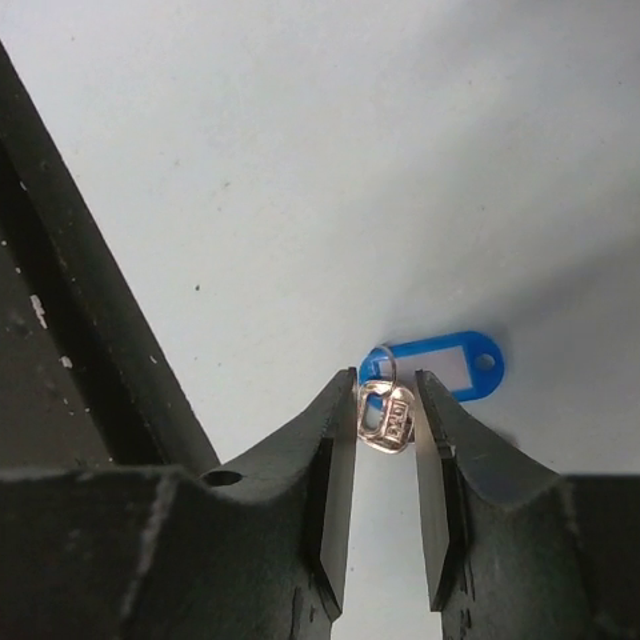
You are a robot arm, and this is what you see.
How far back from the lens is the blue-tagged key located at column 387, row 415 (mm)? 173
